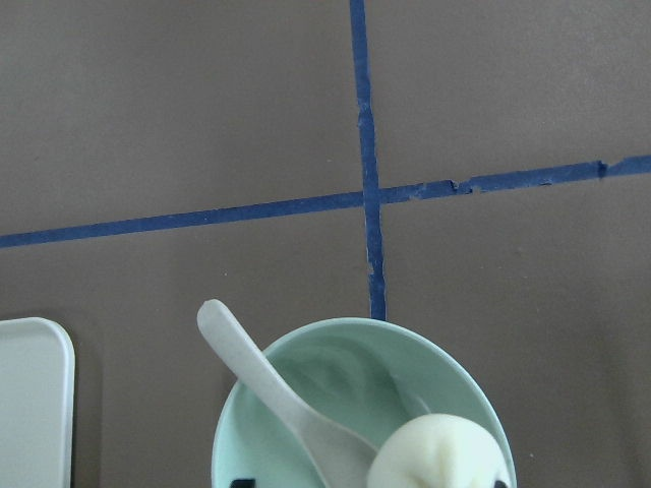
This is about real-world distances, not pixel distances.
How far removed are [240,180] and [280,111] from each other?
54 millimetres

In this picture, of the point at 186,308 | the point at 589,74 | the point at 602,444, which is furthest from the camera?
the point at 186,308

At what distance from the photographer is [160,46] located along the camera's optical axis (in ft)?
1.186

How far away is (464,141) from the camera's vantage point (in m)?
0.282

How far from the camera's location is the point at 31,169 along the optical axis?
374 millimetres

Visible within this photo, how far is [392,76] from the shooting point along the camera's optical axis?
303 mm

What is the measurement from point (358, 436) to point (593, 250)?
0.158 meters

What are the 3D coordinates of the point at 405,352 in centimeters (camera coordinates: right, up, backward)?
(3.7, -5.2, -22.3)

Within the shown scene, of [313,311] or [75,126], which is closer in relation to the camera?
[313,311]

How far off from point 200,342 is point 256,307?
0.044 metres

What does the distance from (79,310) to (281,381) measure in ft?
0.615

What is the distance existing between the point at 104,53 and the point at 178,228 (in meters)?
0.169

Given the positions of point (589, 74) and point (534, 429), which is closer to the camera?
point (534, 429)

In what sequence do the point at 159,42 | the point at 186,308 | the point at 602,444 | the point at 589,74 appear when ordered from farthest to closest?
the point at 159,42 → the point at 186,308 → the point at 589,74 → the point at 602,444

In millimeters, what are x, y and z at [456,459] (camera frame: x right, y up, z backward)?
(49, -82, -178)

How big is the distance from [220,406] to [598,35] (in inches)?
12.46

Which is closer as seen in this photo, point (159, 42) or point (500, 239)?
point (500, 239)

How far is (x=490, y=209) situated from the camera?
270mm

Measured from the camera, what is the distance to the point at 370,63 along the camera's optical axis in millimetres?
309

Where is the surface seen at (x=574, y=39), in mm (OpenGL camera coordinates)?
(146, 120, -276)

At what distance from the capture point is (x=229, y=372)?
294mm

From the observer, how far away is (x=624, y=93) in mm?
262

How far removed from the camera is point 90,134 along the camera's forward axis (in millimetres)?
364
